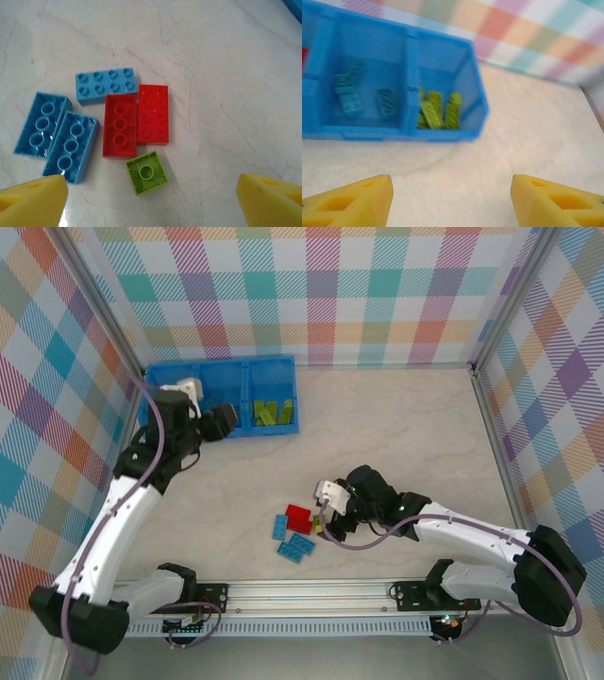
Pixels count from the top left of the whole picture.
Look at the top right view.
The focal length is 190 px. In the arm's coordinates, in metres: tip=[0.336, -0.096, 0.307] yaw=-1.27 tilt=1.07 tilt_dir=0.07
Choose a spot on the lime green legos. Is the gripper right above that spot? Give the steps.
Lime green legos: at (436, 111)
Going straight down, the gripper lands at: (386, 218)
Gap right in the picture: about 0.071 m
Gap up in the picture: about 0.216 m
Picture right, in the arm's axes = (cos(yaw), sin(yaw)) = (cos(-1.27), sin(-1.27)) = (0.296, -0.955)
Picture up, in the arm's axes = (-sin(yaw), cos(yaw)) = (0.955, 0.296)
Move = gap right * picture right + gap up * picture up = 0.071 * (0.296, -0.955) + 0.216 * (0.955, 0.296) = (0.227, -0.004) m
New position = tip + move = (0.336, -0.096) + (0.227, -0.004) = (0.563, -0.100) m
Length of the move = sqrt(0.227^2 + (-0.004)^2) = 0.227 m
Lined up (within 0.02 m)? 0.227 >= 0.02, so no
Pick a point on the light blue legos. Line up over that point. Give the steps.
Light blue legos: at (349, 90)
Going straight down, the gripper lands at: (386, 218)
Gap right in the picture: about -0.113 m
Gap up in the picture: about 0.217 m
Picture right, in the arm's axes = (cos(yaw), sin(yaw)) = (cos(-1.27), sin(-1.27)) = (0.296, -0.955)
Picture up, in the arm's axes = (-sin(yaw), cos(yaw)) = (0.955, 0.296)
Move = gap right * picture right + gap up * picture up = -0.113 * (0.296, -0.955) + 0.217 * (0.955, 0.296) = (0.174, 0.172) m
New position = tip + move = (0.336, -0.096) + (0.174, 0.172) = (0.510, 0.076) m
Length of the move = sqrt(0.174^2 + 0.172^2) = 0.245 m
Lined up before the move (within 0.02 m)? 0.245 >= 0.02, so no
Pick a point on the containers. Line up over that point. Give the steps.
Containers: at (397, 135)
Going straight down, the gripper lands at: (386, 218)
Gap right in the picture: about -0.010 m (measured parallel to the ground, though from here the point appears right of the landing spot)
Gap up in the picture: about 0.131 m
Picture right, in the arm's axes = (cos(yaw), sin(yaw)) = (cos(-1.27), sin(-1.27)) = (0.296, -0.955)
Picture up, in the arm's axes = (-sin(yaw), cos(yaw)) = (0.955, 0.296)
Move = gap right * picture right + gap up * picture up = -0.010 * (0.296, -0.955) + 0.131 * (0.955, 0.296) = (0.122, 0.048) m
New position = tip + move = (0.336, -0.096) + (0.122, 0.048) = (0.458, -0.048) m
Length of the move = sqrt(0.122^2 + 0.048^2) = 0.131 m
Lined up before the move (within 0.02 m)? 0.131 >= 0.02, so no
